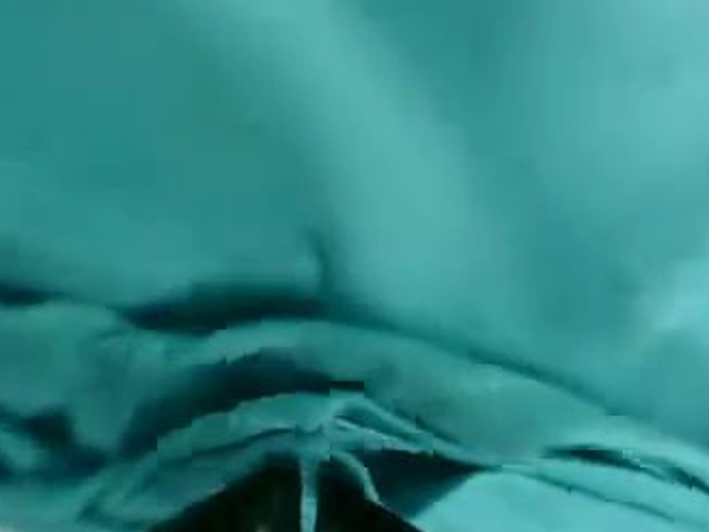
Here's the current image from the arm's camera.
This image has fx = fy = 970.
what's the real distance the teal shirt at (285,106) to pixel (690,362)
Report lengths in mm. A rough figure will do. Number only. 67
what's the real distance pixel (20,520) to pixel (401,74)
Report lengths in mm. A rough figure will do. Number only. 81
what's the real distance pixel (197,266) to pixel (195,22)
Report lengths in mm. A rough figure will do. Number only. 31
what's the real distance pixel (348,322) to pixel (263,468)
Report lengths in mm. A rough figure will do. Number only. 23
In this picture, how far from the camera is the teal shirt at (285,106)? Report lengths in mm. A rough figure will do. Number only. 130
the depth at pixel (195,22)? Report lengths in mm. A rough figure will do. Number only. 129
Compute the depth of pixel (20,520) in camera coordinates. Report lengths in mm. A rough figure will do. Number only. 134
What's the camera's distance to pixel (197,266)? Report lengths in mm. A rough figure will do. Number only. 133
